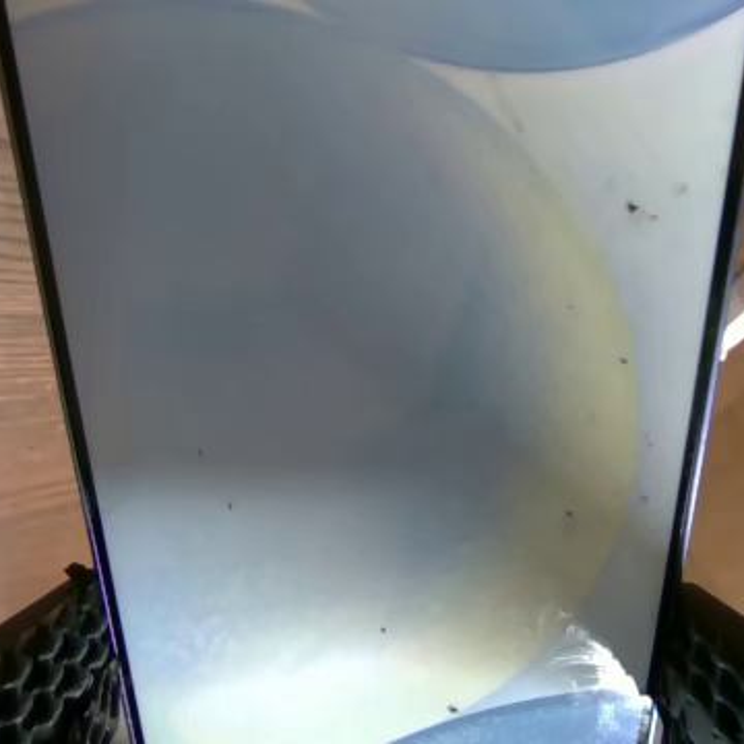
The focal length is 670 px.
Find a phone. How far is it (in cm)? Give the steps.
Location: (385, 199)
Endpoints: (58, 372), (714, 372)
Apparent span = 714 - 58 = 656 px
Real span ≈ 8.1 cm
Depth = focal length · real span / apparent span = 670 · 8.1 / 656 = 8.3 cm
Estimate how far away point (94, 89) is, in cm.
6.9
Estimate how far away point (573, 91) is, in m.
0.073
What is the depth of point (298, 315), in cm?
7.9
